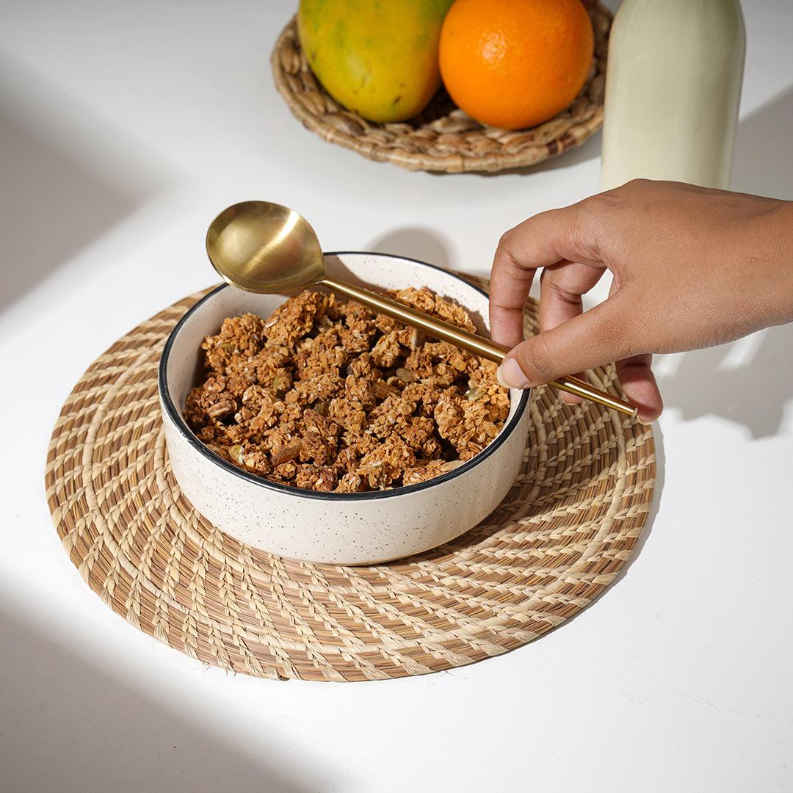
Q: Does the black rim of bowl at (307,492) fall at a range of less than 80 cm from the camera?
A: Yes
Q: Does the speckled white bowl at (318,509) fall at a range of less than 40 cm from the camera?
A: No
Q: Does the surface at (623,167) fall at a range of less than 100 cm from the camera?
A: Yes
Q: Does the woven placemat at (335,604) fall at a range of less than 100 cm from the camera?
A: Yes
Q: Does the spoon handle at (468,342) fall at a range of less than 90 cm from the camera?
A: Yes
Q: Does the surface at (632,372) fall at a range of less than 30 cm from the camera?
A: No
